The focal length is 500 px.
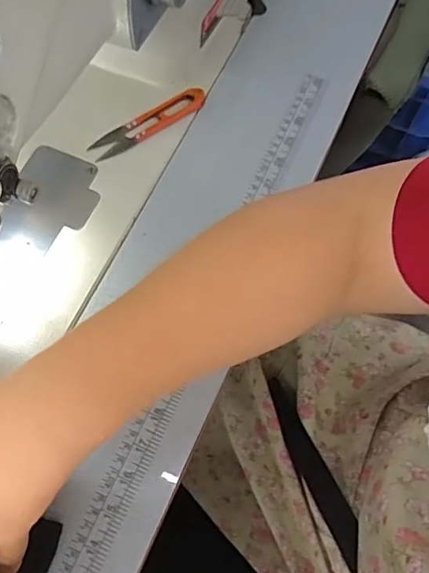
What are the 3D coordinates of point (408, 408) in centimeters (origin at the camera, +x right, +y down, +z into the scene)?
(17.0, 11.1, 46.5)

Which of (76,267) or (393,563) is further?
(76,267)

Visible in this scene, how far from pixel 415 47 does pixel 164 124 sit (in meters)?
0.278

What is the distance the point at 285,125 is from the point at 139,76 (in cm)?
14.5

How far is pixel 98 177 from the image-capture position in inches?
18.14

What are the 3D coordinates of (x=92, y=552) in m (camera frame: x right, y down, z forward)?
(-0.082, 0.180, 0.314)

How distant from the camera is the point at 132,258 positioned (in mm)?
428

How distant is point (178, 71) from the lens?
520mm

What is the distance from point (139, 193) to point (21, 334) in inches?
6.41

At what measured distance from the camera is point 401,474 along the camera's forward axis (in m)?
0.361

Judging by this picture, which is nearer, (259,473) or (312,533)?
(312,533)

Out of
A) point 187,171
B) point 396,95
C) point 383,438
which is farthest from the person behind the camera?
point 396,95

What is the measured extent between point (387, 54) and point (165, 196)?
283 mm

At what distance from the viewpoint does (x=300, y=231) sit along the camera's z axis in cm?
29.2

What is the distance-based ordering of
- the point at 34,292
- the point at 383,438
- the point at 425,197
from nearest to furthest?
the point at 425,197 → the point at 34,292 → the point at 383,438

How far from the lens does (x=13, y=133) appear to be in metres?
0.299

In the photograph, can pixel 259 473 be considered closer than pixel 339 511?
No

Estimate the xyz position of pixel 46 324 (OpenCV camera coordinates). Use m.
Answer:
(-0.134, 0.031, 0.388)

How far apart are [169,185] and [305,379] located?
9.19 inches

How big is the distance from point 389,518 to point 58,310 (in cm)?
28.1

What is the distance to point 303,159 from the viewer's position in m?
0.492

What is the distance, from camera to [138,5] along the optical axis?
362 millimetres

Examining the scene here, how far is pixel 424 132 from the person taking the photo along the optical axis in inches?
33.16
